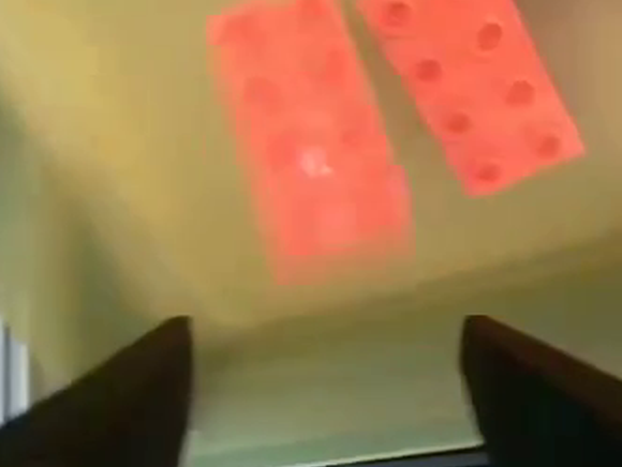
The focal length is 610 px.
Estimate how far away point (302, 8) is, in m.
0.173
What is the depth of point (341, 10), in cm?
17.0
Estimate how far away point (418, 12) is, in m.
0.156
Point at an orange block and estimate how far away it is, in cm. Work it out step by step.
Position in the image: (443, 17)
Endpoints: (412, 97), (529, 38)
Span in pixels = sqrt((529 - 412)^2 + (97 - 38)^2) = 131 px
Physical span ≈ 3.2 cm
Distance = focal length * physical span / span in pixels = 610 * 3.2 / 131 = 14.9 cm
